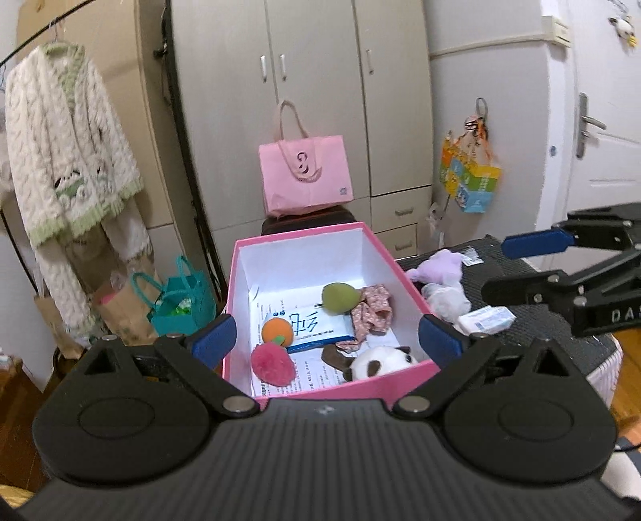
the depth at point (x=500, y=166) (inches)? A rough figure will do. 36 in
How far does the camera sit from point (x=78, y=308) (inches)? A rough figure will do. 27 in
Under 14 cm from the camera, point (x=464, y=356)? yep
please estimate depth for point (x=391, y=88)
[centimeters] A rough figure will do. 112 cm
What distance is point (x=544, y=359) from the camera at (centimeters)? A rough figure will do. 7 cm
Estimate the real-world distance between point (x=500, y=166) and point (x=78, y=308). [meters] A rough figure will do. 1.50 m
